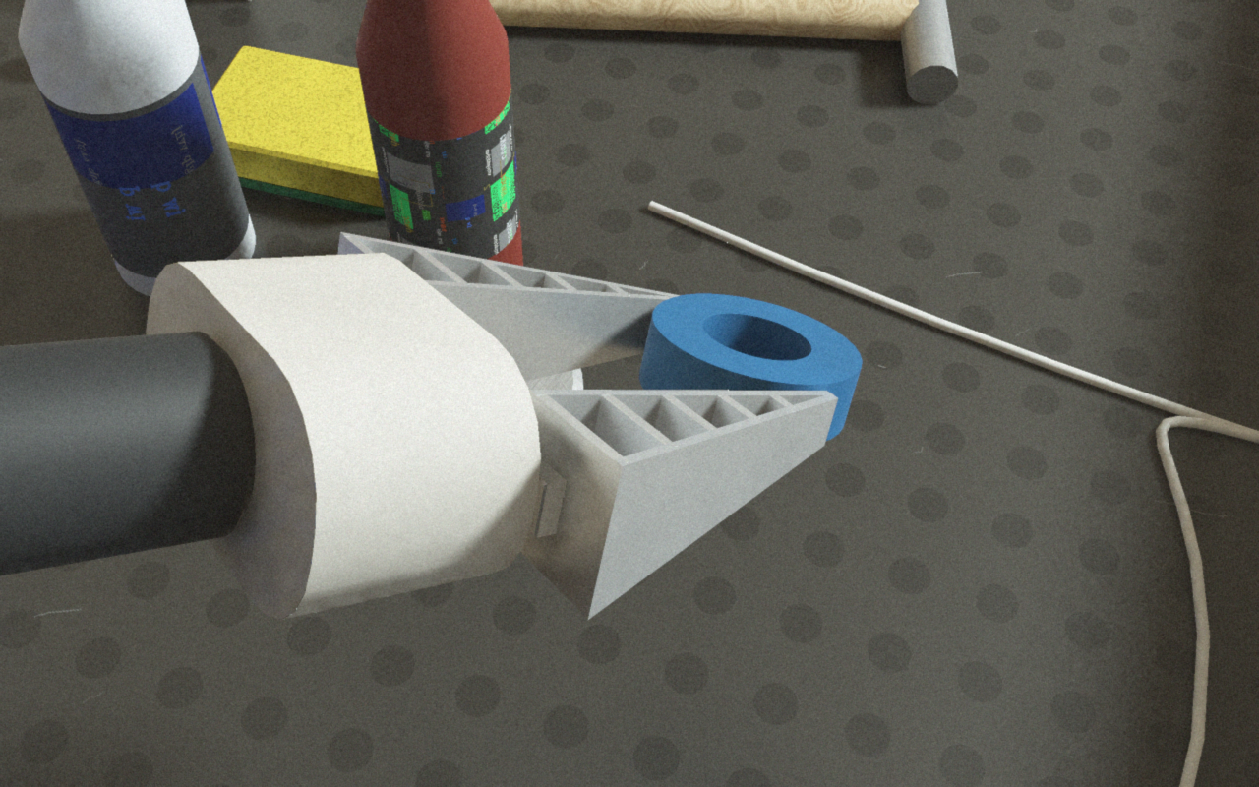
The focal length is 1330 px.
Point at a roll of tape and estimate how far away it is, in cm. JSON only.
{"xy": [752, 333], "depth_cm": 39.9}
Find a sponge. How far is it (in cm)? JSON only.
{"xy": [299, 129], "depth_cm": 65.5}
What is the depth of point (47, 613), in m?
0.531
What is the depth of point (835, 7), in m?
0.728
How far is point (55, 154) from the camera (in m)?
0.683
